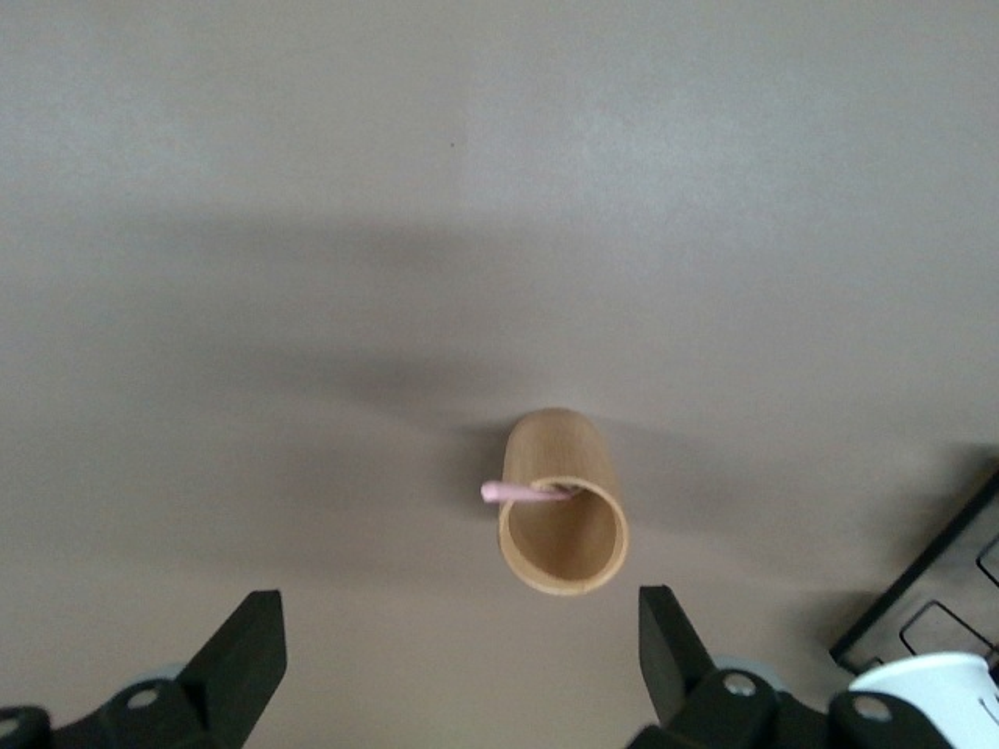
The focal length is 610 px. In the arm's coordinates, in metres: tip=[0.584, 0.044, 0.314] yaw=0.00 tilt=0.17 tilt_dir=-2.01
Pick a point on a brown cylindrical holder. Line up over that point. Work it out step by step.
Brown cylindrical holder: at (564, 546)
Where the gripper would land: (514, 346)
Gap right in the picture ~ 0.037 m
Gap up in the picture ~ -0.130 m
Picture right, in the arm's axes = (cos(yaw), sin(yaw)) = (cos(0.00), sin(0.00)) = (1.000, 0.000)
Picture up, in the arm's axes = (-sin(yaw), cos(yaw)) = (0.000, 1.000)
Move = gap right * picture right + gap up * picture up = 0.037 * (1.000, 0.000) + (-0.130) * (0.000, 1.000) = (0.037, -0.130) m
Goal = tip + move = (0.584, 0.044) + (0.037, -0.130) = (0.621, -0.086) m
Distance to move = sqrt(0.037**2 + (-0.130)**2) = 0.135 m
Lined up already (within 0.02 m)? 0.135 >= 0.02, so no
